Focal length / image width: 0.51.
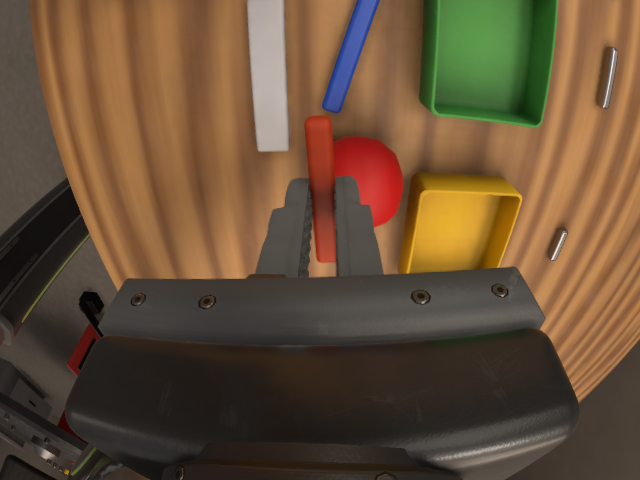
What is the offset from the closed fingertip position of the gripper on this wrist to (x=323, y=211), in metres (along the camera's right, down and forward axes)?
(0.000, 0.009, -0.005)

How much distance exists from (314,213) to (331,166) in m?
0.03

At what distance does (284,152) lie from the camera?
272 mm

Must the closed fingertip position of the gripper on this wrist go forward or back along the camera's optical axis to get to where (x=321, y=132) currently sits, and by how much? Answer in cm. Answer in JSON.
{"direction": "back", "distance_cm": 2.9}

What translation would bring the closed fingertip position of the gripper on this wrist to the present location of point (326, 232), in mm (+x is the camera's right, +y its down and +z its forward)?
(1, 19, 2)

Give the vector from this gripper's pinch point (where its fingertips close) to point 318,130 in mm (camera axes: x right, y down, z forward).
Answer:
(-2, -24, -29)

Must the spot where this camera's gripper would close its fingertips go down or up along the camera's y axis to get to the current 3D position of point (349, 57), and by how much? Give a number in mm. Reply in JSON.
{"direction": "up", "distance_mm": 113}

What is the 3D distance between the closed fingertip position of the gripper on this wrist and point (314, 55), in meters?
0.13

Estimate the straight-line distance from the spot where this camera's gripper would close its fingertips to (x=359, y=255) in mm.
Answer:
66

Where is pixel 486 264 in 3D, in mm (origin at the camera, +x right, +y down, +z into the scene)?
(180, 26, 317)

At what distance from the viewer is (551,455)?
7.519 ft

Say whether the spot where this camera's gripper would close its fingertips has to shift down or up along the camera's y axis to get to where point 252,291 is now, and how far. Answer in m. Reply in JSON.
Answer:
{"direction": "down", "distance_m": 0.036}

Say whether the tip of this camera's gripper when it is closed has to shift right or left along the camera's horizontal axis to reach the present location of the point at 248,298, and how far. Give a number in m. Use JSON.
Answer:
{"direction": "left", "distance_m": 0.019}

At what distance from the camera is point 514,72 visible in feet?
0.70

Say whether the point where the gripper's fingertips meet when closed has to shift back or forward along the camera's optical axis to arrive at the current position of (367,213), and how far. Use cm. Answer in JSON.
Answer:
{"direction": "back", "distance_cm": 3.7}

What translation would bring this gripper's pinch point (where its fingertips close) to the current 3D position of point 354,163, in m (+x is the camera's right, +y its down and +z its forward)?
(0.021, -0.028, 0.050)

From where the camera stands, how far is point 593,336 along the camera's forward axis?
443 mm

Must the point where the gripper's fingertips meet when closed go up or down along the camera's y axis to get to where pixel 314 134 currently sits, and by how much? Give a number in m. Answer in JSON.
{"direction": "up", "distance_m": 0.022}

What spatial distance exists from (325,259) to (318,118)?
0.249 feet
